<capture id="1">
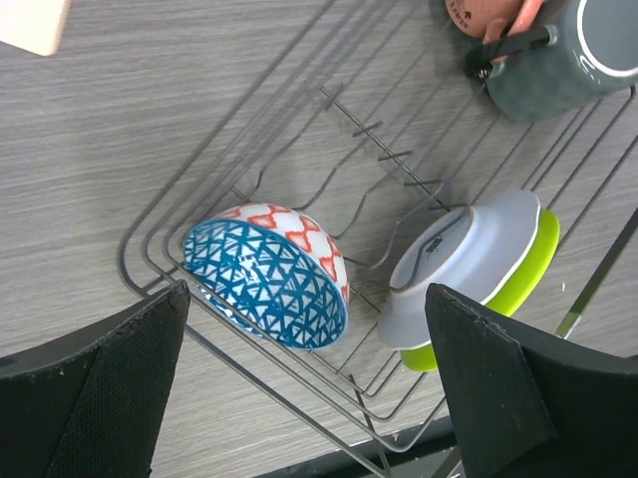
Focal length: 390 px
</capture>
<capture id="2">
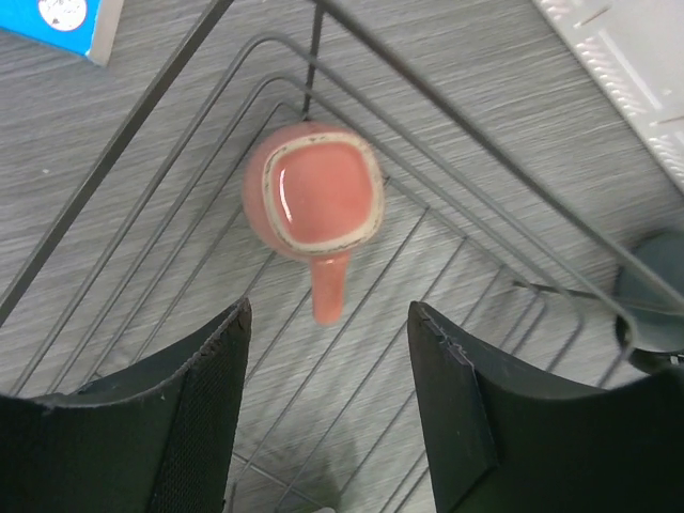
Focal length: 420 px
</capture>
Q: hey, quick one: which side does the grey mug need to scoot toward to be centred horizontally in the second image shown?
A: left
